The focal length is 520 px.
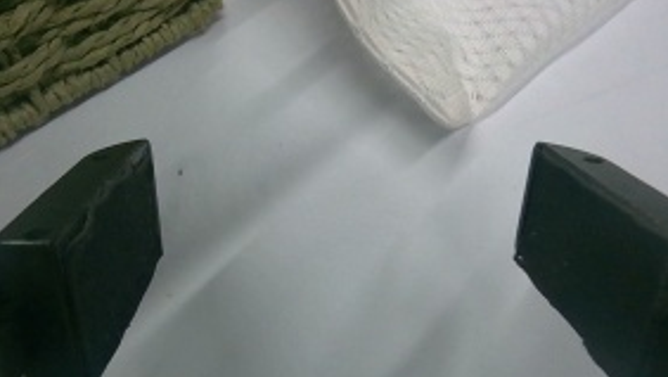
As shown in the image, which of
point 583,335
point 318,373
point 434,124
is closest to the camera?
point 583,335

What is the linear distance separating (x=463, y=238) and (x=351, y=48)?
0.07 metres

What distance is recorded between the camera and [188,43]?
15.0 cm

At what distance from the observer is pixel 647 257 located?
0.07m

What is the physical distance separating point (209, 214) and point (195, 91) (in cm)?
3.8

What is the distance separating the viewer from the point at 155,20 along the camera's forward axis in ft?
0.45

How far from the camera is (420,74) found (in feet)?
0.49

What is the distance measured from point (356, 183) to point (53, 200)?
2.99 inches

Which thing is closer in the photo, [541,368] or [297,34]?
[541,368]

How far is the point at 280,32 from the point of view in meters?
0.16

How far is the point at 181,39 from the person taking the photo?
15.0 centimetres

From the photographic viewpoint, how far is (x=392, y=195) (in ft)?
0.44

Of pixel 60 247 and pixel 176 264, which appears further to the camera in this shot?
pixel 176 264

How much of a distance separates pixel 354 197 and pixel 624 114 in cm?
8.8

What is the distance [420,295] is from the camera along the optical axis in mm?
122

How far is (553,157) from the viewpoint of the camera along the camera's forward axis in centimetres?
9.5

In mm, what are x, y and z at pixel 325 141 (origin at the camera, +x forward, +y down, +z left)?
(140, -13, 2)

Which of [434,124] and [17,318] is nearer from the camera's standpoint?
[17,318]

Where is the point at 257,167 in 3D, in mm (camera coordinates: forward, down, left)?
(133, -5, 20)

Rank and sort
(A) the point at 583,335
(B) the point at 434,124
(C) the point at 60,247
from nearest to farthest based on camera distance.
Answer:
(C) the point at 60,247 → (A) the point at 583,335 → (B) the point at 434,124

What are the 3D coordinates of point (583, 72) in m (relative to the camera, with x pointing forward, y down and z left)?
(0.164, -0.036, -0.077)

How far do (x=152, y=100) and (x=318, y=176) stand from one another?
0.165 feet
